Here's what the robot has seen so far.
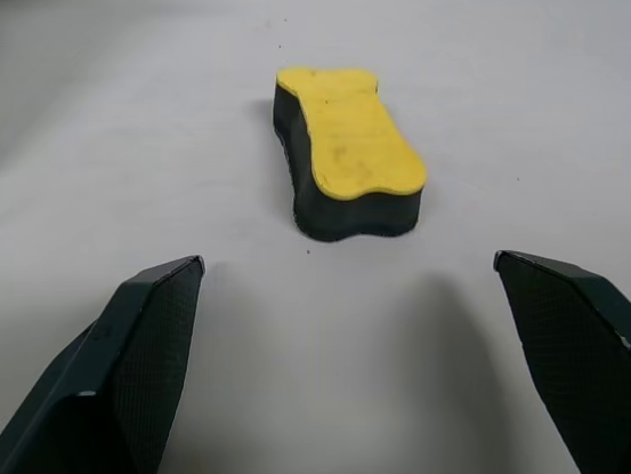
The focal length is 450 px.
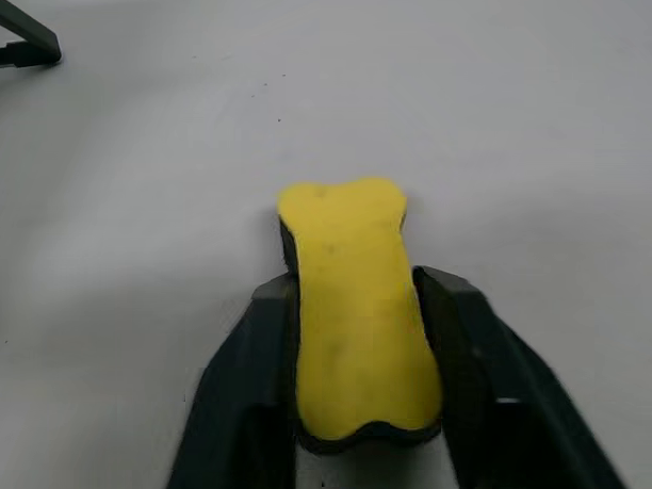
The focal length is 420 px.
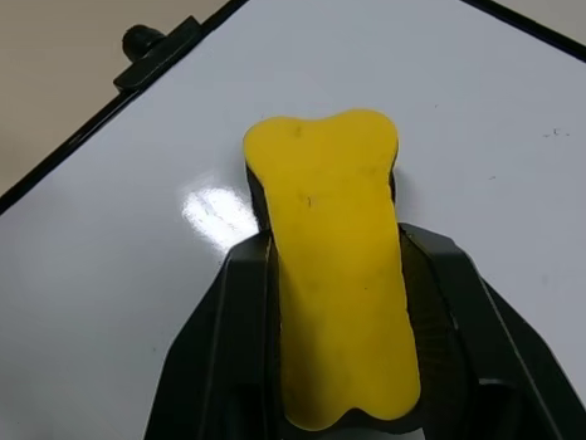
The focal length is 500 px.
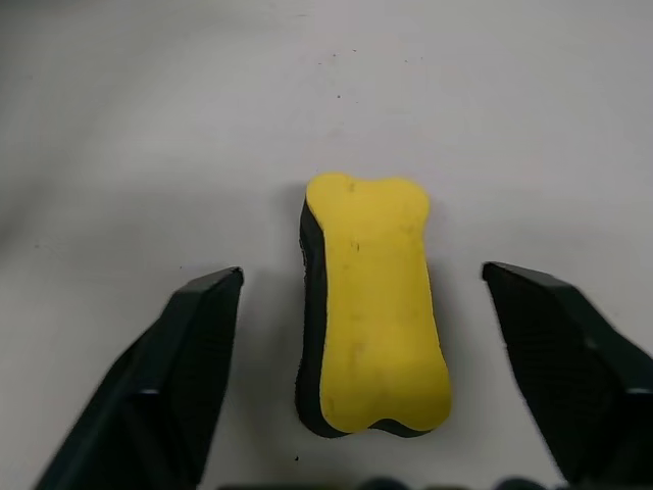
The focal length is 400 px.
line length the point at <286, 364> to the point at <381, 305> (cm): 3.0
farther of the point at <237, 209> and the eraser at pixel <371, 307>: point at <237, 209>
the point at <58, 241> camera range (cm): 11.2
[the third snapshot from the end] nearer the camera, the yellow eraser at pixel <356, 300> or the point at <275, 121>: yellow eraser at pixel <356, 300>
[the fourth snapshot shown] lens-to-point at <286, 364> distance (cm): 10.5
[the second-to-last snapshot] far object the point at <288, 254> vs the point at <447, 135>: point at <447, 135>
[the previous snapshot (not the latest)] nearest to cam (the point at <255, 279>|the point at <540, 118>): point at <255, 279>
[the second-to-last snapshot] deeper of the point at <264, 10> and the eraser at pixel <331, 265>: point at <264, 10>
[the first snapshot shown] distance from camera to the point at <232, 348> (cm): 10.0
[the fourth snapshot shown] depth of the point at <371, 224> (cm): 11.0
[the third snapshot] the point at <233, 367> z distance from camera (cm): 6.4
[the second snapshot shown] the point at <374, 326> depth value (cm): 9.1
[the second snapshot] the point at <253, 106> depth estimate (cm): 17.0
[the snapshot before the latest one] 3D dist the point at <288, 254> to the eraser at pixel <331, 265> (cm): 0.9
